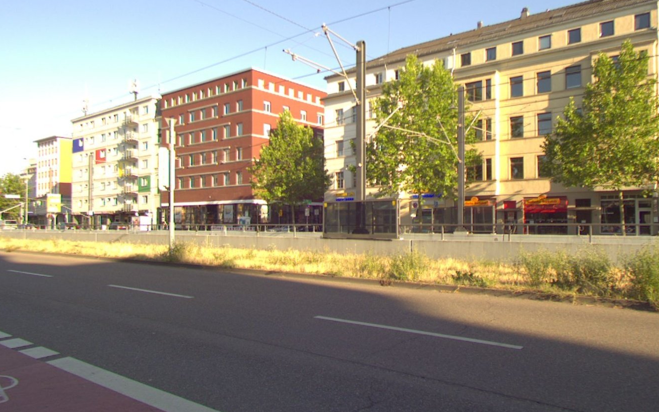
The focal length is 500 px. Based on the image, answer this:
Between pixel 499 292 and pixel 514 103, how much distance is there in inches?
1465

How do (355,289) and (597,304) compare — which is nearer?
(597,304)

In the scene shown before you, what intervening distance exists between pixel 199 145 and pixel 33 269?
5652 cm

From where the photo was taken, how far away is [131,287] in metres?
10.7

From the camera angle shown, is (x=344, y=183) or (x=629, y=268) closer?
(x=629, y=268)

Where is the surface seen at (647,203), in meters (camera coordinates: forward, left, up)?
(35.93, -23.38, 0.18)

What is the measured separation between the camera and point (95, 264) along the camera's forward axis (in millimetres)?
16263

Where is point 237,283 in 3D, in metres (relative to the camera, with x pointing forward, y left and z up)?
(10.93, 2.02, -1.67)

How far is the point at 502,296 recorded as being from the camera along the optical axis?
836 cm

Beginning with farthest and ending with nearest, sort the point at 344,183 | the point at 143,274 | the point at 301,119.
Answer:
the point at 301,119 > the point at 344,183 > the point at 143,274

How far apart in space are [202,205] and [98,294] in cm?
6090

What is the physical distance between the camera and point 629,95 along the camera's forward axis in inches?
1185

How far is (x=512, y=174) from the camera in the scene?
44.5 metres

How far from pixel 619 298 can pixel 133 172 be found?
8145 centimetres

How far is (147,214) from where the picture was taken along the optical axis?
7834 centimetres

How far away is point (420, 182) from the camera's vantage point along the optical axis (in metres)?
40.3

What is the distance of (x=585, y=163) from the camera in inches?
1337

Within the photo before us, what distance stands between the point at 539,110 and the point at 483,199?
8561 millimetres

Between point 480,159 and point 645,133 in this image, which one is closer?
point 645,133

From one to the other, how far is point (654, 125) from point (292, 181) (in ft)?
96.0

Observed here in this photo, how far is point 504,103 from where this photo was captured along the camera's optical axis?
4248 cm

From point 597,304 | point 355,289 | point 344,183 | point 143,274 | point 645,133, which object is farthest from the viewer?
point 344,183

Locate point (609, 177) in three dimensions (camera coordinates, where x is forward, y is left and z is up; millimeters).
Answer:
(29518, -16856, 1638)
